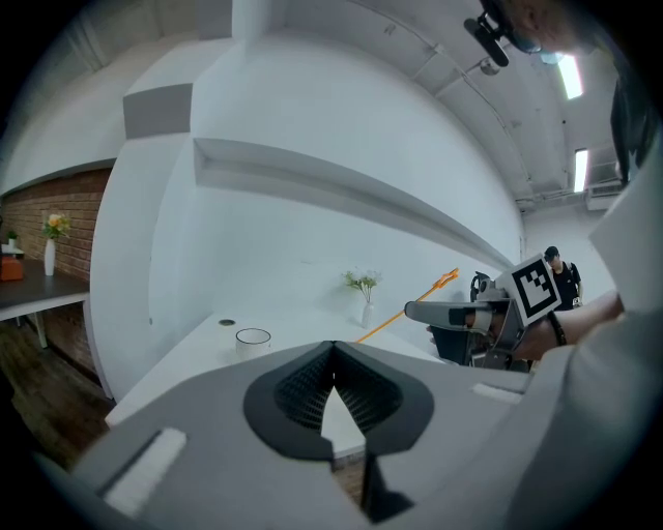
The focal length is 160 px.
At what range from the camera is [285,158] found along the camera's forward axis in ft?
1.92

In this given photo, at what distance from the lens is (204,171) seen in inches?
21.57

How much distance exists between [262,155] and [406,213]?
88.7cm

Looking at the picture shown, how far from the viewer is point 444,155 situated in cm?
93.5

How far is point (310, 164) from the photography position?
0.61 m

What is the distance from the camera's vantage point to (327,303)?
0.77 m

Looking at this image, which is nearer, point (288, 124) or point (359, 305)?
point (288, 124)

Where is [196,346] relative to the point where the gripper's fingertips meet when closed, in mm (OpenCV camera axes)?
(-388, 176, 216)

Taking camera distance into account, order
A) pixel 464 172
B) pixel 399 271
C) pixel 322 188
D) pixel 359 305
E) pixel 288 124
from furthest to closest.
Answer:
pixel 464 172, pixel 399 271, pixel 359 305, pixel 322 188, pixel 288 124

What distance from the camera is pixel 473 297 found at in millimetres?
918

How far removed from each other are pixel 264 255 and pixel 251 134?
518 mm

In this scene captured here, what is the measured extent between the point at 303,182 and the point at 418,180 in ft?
2.15

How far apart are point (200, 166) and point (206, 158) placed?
0.06 m

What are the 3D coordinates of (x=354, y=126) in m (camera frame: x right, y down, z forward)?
(0.115, -0.699, 0.635)

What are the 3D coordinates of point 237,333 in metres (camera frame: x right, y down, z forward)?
(-0.222, 0.163, 0.318)

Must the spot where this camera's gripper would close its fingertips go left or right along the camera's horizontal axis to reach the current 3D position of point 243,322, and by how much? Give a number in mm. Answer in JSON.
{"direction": "left", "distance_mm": 375}

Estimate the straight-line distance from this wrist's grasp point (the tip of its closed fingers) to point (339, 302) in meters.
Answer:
0.70

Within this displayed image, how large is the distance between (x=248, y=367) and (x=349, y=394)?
6.5cm

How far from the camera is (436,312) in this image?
0.16 m

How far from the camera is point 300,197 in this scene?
713 mm

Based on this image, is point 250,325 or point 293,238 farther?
point 293,238

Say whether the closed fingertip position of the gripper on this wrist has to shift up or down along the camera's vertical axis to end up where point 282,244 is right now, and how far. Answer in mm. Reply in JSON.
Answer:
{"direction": "up", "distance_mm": 144}

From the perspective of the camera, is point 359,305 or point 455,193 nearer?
point 359,305

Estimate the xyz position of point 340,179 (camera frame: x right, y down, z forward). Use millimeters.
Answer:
(41, -424, 719)

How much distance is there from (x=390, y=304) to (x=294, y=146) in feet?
3.15

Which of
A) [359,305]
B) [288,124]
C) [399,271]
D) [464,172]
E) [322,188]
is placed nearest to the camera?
[288,124]

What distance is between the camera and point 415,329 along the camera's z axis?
1001 mm
